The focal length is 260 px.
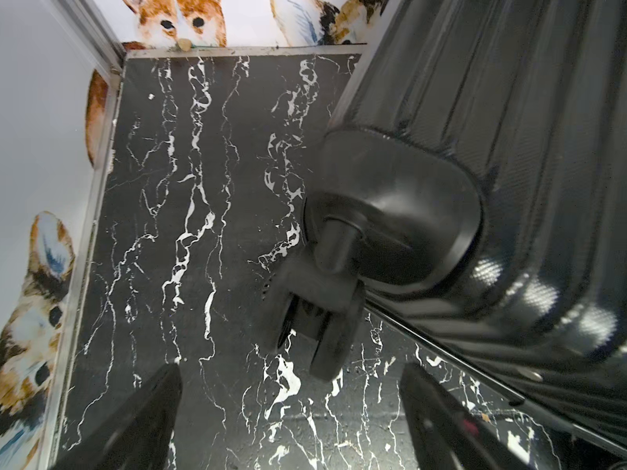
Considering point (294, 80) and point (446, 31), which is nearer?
point (446, 31)

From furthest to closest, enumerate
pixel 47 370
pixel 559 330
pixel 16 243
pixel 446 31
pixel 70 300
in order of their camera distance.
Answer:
pixel 70 300 > pixel 47 370 > pixel 16 243 > pixel 446 31 > pixel 559 330

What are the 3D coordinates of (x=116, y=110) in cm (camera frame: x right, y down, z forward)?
(-28.5, -16.9, 35.7)

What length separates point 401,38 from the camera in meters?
0.13

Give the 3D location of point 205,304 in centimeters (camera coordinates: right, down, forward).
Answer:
(-12.5, 7.5, 29.6)

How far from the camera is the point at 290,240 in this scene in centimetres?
32.2

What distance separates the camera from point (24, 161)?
0.27 metres

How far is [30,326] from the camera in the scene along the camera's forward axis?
0.884 feet

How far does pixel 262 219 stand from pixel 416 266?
0.24 metres

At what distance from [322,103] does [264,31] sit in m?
0.15

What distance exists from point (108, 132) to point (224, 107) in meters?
0.18

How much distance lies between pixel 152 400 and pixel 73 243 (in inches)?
14.71

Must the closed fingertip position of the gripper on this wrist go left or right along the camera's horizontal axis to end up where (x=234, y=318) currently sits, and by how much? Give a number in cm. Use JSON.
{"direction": "left", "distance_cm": 8.4}

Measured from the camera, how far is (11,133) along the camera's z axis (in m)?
0.26

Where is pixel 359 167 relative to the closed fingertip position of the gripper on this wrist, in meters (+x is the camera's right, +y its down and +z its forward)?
(0.027, -0.076, 0.018)

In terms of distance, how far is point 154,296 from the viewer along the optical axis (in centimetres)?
29.4

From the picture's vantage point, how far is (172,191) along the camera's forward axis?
326mm

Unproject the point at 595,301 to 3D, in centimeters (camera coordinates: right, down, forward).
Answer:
(9.6, 2.1, 9.8)

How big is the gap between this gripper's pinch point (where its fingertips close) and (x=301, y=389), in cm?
21.4

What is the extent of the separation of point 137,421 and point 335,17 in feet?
1.59

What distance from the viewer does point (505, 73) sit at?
122mm

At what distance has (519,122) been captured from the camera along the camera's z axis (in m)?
0.12

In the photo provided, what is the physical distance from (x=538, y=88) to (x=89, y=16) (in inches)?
20.13

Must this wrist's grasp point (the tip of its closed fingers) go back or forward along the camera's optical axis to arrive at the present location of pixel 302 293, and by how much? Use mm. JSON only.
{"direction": "forward", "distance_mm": 20}

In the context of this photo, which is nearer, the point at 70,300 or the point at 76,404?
the point at 76,404

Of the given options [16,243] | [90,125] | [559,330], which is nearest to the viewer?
[559,330]

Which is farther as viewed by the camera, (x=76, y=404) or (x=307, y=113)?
(x=307, y=113)
